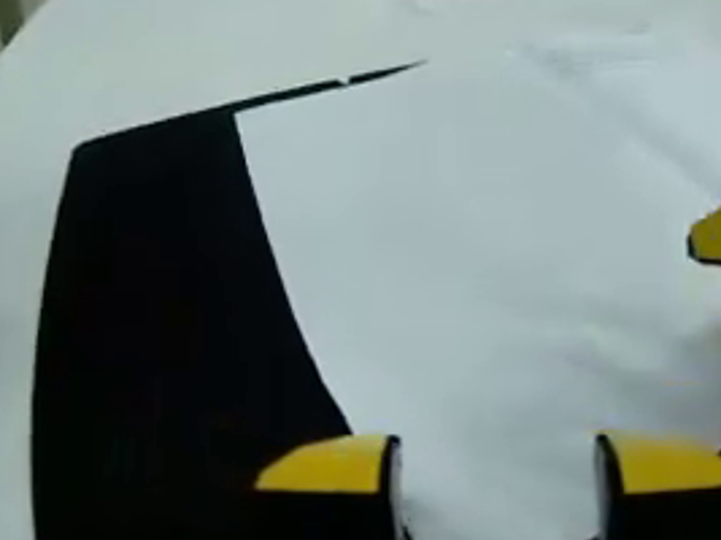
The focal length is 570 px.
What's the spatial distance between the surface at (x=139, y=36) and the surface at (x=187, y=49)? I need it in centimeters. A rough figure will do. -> around 9 centimetres
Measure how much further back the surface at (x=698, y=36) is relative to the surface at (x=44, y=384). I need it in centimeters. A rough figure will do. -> around 20 centimetres
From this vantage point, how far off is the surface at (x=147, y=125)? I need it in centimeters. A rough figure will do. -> around 34 centimetres
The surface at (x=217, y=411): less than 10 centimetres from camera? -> no
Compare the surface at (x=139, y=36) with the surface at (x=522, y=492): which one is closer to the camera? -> the surface at (x=522, y=492)
